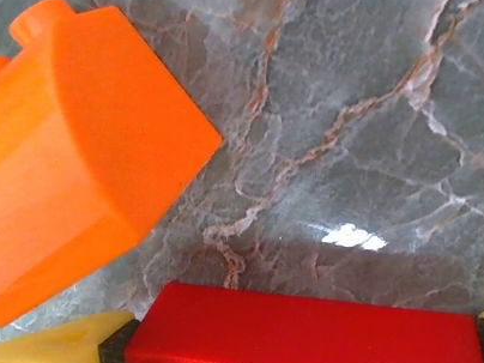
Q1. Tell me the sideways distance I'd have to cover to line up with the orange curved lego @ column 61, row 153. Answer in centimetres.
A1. 2.9 left

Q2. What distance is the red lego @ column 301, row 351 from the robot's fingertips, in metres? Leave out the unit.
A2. 0.013

